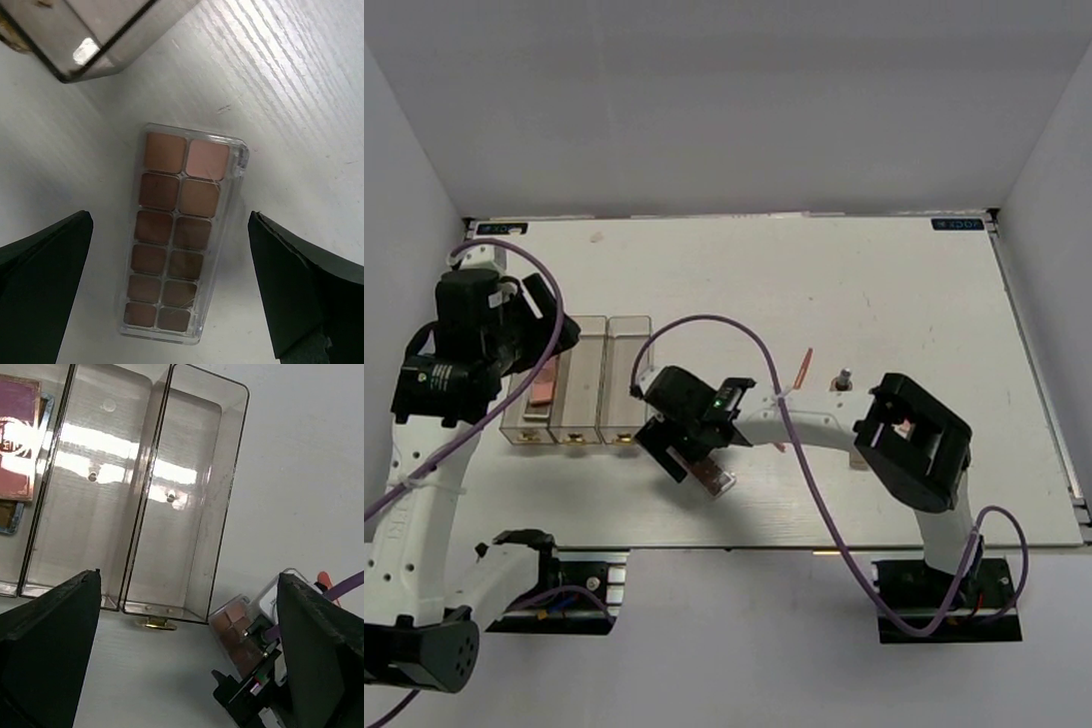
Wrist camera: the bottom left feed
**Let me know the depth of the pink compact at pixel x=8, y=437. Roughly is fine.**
approximately 343 mm

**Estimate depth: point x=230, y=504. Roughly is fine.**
approximately 440 mm

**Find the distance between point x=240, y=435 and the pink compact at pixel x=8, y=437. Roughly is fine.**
approximately 231 mm

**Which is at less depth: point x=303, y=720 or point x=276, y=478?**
point x=303, y=720

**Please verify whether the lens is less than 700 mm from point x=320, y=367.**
yes

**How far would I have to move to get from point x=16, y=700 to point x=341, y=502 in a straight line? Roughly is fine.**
approximately 470 mm

